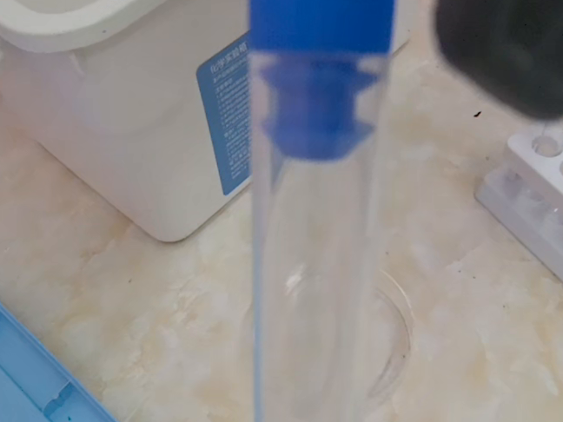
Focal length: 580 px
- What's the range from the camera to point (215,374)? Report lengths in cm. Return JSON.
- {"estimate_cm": 33.0}
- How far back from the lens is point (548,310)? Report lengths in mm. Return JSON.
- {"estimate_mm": 329}
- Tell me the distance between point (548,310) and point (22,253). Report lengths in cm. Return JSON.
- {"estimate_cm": 34.1}
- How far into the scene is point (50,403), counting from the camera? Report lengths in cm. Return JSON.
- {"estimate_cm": 32.3}
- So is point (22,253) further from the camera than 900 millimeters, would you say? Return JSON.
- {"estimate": false}
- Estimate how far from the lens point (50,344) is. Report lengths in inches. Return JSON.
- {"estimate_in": 14.0}
